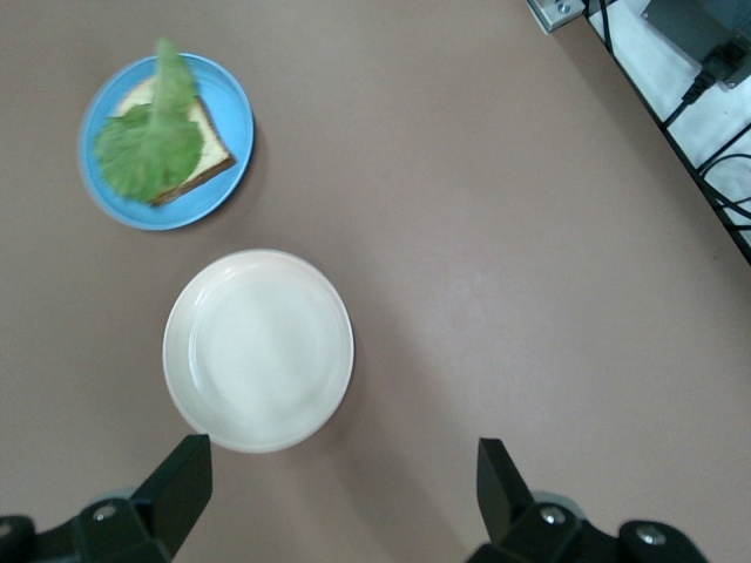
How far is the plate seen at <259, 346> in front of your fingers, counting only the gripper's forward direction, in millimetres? Still 305 mm.
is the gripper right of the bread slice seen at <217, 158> yep
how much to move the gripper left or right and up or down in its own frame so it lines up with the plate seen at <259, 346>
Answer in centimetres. The gripper should go 10.9 cm left and 4.1 cm down.
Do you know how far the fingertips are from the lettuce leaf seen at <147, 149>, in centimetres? Estimated at 43.7 cm.
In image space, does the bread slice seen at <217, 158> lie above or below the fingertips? In the shot, the bread slice seen at <217, 158> is above the fingertips.
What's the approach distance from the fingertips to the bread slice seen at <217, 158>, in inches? 13.5 in.
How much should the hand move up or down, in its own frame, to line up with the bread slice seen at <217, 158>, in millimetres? Shift 155 mm up.
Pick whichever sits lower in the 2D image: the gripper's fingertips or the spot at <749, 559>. The spot at <749, 559> is lower in the 2D image.
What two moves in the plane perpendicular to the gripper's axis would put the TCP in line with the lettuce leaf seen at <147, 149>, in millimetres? You'd move 229 mm left and 164 mm up.
